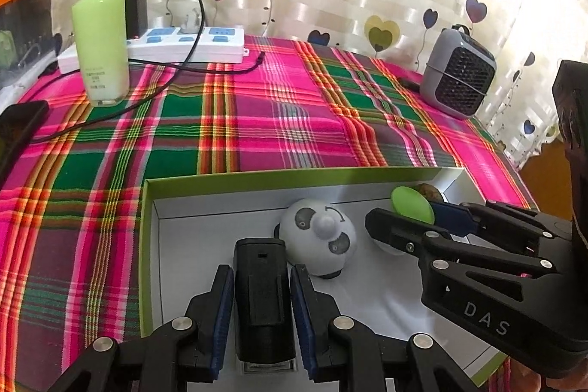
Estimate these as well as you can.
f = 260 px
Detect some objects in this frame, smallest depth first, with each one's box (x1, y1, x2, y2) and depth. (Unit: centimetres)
1. panda figurine: [274, 199, 357, 279], 13.5 cm
2. white power strip: [58, 27, 249, 74], 25.2 cm
3. small gray fan heater: [420, 26, 497, 119], 25.9 cm

